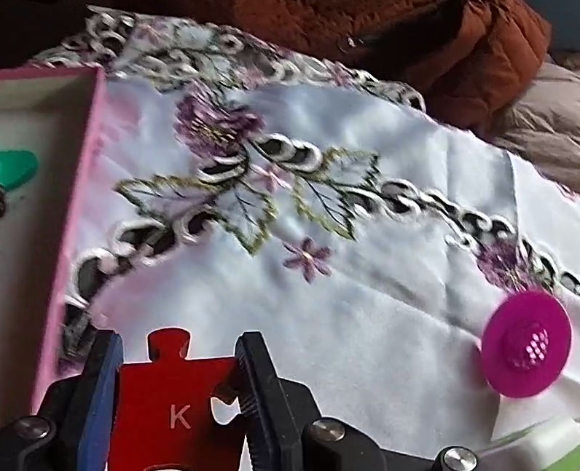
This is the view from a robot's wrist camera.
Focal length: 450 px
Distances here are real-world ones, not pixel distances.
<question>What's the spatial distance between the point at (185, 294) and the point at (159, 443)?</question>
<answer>Roughly 4.3 in</answer>
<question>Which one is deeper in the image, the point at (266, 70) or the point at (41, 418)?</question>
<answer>The point at (266, 70)</answer>
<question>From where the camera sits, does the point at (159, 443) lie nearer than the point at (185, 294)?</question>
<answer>Yes</answer>
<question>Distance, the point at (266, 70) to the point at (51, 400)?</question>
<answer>Roughly 13.0 in</answer>
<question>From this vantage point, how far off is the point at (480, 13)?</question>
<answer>Roughly 20.6 in</answer>
